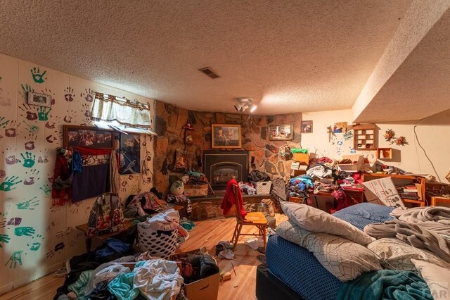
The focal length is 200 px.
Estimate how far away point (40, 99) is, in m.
2.014
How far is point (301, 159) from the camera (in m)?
4.055
